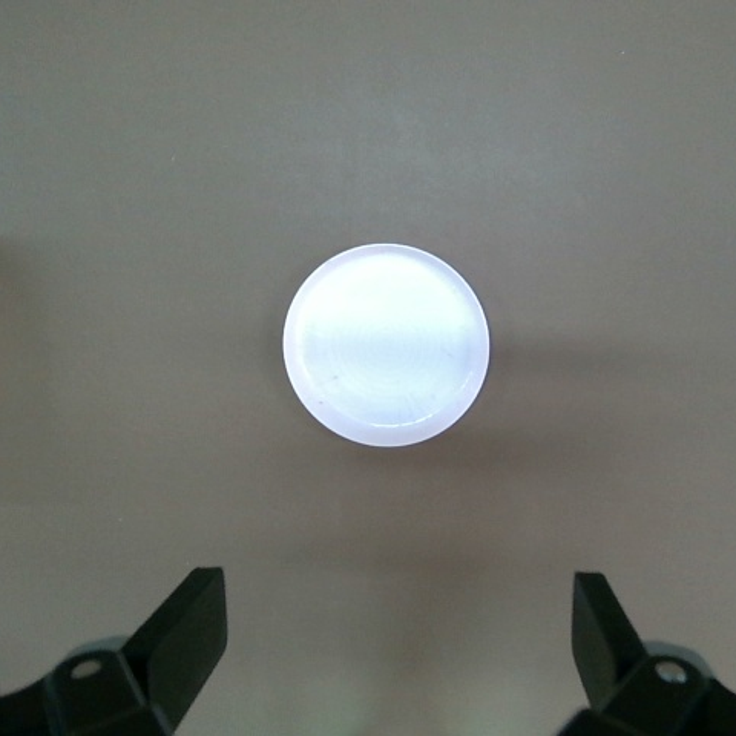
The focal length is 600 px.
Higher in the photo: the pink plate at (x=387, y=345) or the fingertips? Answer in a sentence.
The pink plate at (x=387, y=345) is higher in the photo.
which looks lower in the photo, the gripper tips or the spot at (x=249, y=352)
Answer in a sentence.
The gripper tips are lower in the photo.
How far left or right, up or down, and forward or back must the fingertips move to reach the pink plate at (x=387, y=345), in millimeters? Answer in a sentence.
The arm brings its fingertips to the pink plate by translating the gripper 38mm left, 38mm up and 389mm forward.
